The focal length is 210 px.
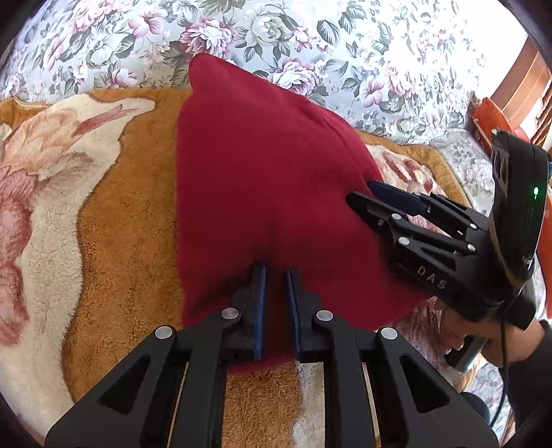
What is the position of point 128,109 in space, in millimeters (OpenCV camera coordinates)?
(-188, -150, 197)

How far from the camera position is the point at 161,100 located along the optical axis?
0.227m

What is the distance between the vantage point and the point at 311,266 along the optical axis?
0.124 m

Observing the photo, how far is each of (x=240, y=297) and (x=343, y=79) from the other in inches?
14.72

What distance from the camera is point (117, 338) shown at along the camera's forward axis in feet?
0.280

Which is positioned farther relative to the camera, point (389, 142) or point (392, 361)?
point (389, 142)

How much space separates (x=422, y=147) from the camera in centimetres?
38.2

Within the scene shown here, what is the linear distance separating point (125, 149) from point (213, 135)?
0.111 m

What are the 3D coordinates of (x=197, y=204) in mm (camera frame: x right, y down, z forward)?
(-44, -12, 117)

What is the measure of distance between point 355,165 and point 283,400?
0.606 feet

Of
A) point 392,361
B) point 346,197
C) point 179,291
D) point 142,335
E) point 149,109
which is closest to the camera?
point 392,361

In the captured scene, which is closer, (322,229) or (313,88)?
(322,229)

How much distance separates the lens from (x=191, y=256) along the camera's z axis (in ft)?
0.366

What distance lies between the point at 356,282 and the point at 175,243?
121mm

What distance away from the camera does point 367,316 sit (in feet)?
0.394

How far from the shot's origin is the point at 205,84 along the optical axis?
0.441ft

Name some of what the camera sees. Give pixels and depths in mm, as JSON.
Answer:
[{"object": "dark red garment", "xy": [259, 172], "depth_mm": 130}]

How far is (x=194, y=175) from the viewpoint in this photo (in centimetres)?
11.9
